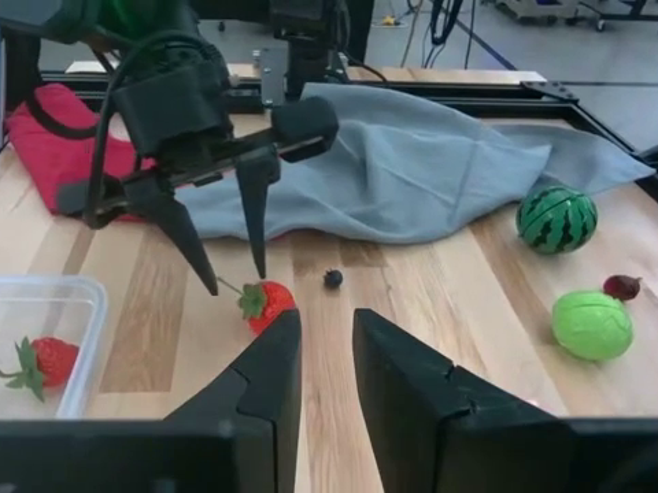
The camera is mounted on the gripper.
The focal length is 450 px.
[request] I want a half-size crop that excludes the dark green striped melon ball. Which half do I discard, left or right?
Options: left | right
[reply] right
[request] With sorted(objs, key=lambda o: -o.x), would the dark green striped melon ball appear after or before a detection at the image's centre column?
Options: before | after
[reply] before
